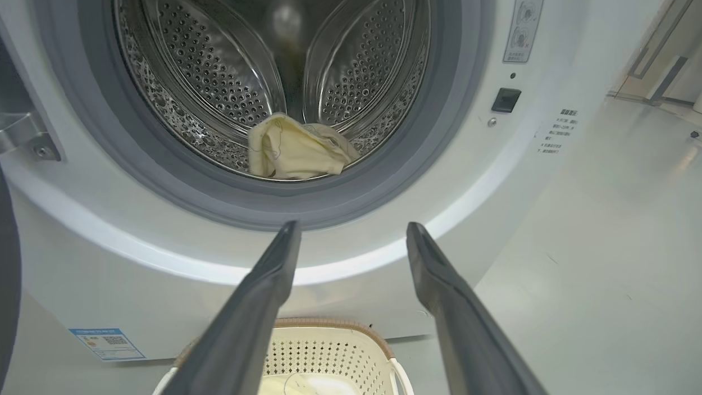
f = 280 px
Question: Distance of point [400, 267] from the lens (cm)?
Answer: 36.6 cm.

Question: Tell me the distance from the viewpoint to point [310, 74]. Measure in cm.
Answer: Roughly 53.8 cm from the viewpoint.

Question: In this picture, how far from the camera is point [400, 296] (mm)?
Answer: Point [400, 296] sits about 420 mm away.

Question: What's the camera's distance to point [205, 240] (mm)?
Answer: About 303 mm.

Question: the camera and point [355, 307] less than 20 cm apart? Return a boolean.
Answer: false

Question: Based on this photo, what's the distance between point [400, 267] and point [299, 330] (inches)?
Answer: Somewhere around 7.0 in.

